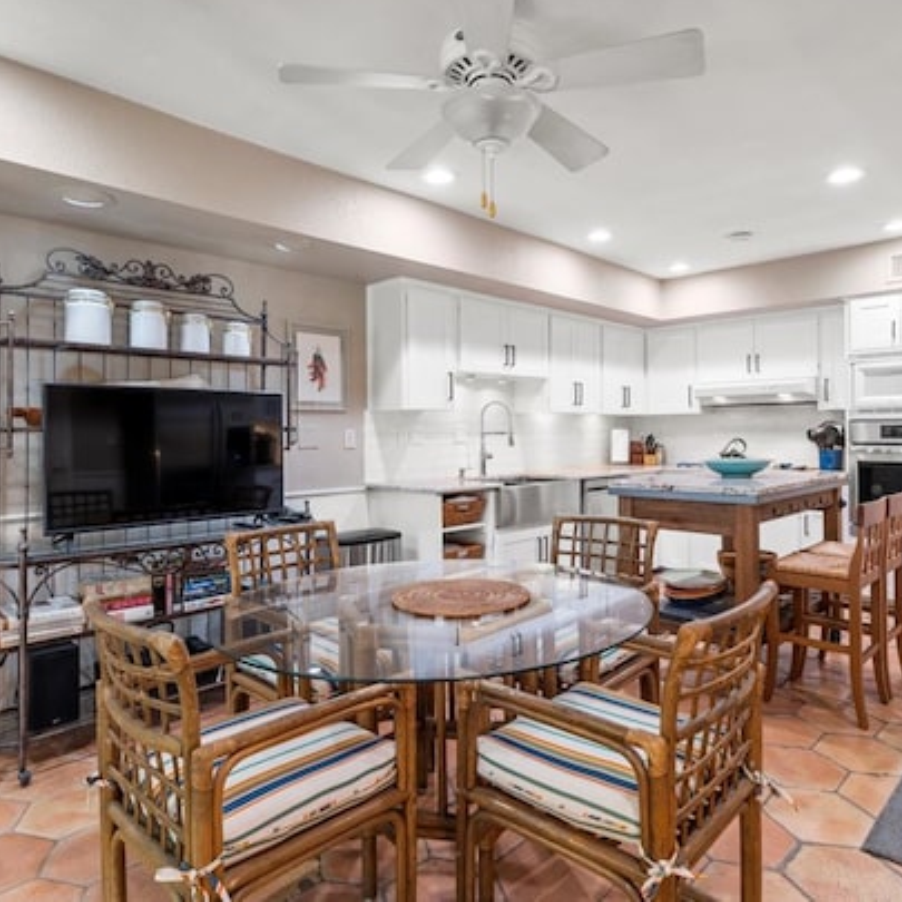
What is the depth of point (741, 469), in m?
3.695
